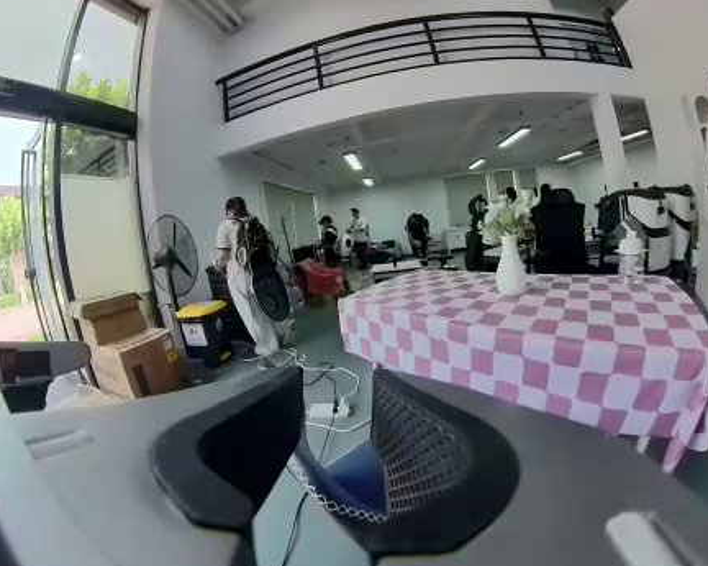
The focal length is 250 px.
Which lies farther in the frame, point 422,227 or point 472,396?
point 422,227

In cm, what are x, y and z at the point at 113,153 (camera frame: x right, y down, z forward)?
(-264.3, -136.1, 177.0)

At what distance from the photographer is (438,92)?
2253mm

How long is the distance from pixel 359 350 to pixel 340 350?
120.9 cm

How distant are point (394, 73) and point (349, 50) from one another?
841 mm

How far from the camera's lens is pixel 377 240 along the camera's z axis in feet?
21.13

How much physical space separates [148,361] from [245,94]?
366.4 centimetres

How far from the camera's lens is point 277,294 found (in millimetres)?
2181

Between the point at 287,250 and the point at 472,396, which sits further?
the point at 287,250

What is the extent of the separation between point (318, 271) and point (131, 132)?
3306 mm

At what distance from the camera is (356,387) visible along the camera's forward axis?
1628 millimetres

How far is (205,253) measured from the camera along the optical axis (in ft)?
8.90

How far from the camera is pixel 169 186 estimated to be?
2181mm

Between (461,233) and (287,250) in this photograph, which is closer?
(287,250)

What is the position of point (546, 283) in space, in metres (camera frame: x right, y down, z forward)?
(0.729, 0.017, 0.819)

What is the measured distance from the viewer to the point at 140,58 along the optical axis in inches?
64.06

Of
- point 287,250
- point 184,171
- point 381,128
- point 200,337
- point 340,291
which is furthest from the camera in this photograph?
point 287,250

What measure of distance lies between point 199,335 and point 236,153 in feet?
8.38

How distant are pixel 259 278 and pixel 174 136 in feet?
6.92

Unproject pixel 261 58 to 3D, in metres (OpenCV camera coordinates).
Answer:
(-1.342, -3.320, 2.636)

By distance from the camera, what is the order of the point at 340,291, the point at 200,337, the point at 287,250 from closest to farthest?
the point at 200,337 < the point at 340,291 < the point at 287,250

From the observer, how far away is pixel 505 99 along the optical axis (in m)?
2.23

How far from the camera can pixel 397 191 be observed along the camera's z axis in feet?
19.85
